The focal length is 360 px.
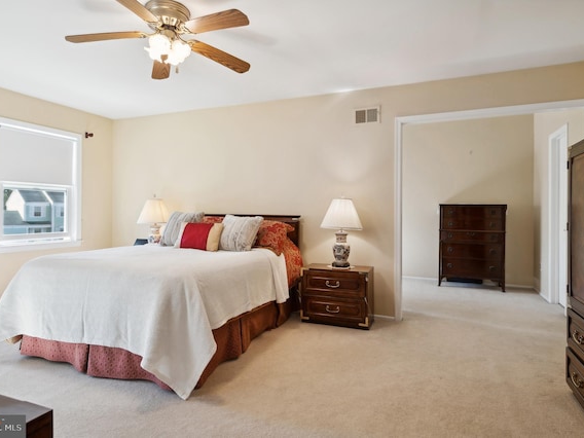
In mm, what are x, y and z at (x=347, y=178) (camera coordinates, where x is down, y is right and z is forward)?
(-462, 622, 4125)

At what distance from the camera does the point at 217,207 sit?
187 inches

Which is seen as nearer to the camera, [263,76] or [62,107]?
[263,76]

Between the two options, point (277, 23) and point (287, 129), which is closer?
point (277, 23)

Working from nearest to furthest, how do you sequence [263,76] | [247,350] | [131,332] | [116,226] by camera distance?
[131,332] < [247,350] < [263,76] < [116,226]

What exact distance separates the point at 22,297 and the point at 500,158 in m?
6.39

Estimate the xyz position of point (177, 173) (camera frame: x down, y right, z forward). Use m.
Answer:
(-0.64, -1.60, 5.00)

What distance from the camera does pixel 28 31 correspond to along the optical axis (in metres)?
2.74

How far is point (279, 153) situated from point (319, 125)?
59 centimetres

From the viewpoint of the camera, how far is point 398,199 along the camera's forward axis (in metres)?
3.91

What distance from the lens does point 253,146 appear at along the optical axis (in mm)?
4552

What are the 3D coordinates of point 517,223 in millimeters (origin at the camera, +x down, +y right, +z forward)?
(72, 3531, 5752)

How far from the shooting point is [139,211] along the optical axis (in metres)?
5.33

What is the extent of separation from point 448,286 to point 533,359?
2910 millimetres

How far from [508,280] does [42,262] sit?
6.18 m

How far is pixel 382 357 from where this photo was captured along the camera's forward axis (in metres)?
2.90

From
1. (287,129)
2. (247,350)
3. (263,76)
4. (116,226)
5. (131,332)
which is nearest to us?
(131,332)

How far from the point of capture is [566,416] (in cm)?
206

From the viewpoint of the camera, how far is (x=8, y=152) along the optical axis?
13.6 feet

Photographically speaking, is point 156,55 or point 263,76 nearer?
point 156,55

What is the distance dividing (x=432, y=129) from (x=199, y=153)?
3.96m

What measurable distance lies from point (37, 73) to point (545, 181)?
6.27m

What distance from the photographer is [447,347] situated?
3.15m
